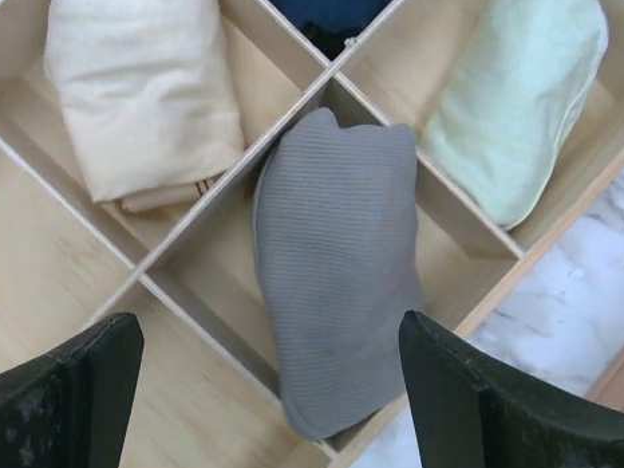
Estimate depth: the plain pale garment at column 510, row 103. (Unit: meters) The plain pale garment at column 510, row 103 sits about 0.21 metres away.
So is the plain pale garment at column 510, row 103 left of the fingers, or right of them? Right, I think.
